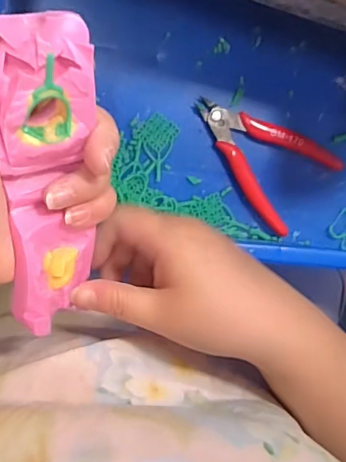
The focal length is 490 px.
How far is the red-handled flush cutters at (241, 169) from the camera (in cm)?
38.6
